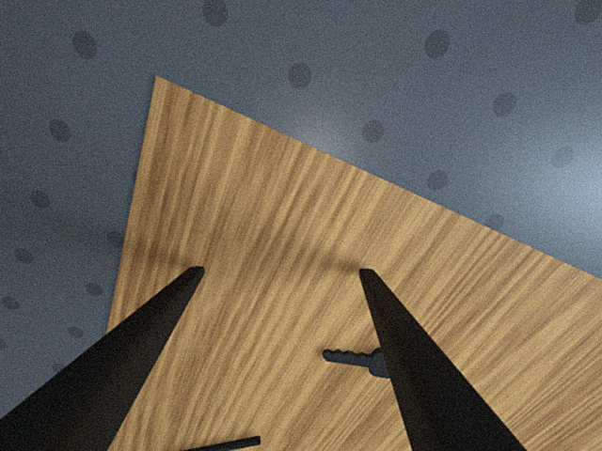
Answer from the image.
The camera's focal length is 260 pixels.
**Question:** how much further back is the surface at (209, 277) compared to the surface at (420, 4)
(in m) Tell me briefly.
**Answer:** by 0.044 m

**Question:** Estimate the distance between the camera and the key at (359, 360). (in m) Tell me briefly.
**Answer:** Maybe 0.151 m.

**Question:** The surface at (546, 346) is how far from the camera (m)? Tell me briefly.
**Answer:** Somewhere near 0.148 m.

**Question:** I need the depth offset of the surface at (23, 383) relative to the surface at (190, 88), please. (in m) Tell me briefly.
**Answer:** The surface at (23, 383) sits 0.068 m further back.

**Question:** what is distance of the surface at (2, 328) to the camera
(in m) Tell me briefly.
**Answer:** The surface at (2, 328) sits about 0.153 m away.

**Question:** Find the distance between the surface at (25, 333) and the camera. (in m) Tell me briefly.
**Answer:** 0.154 m or so.

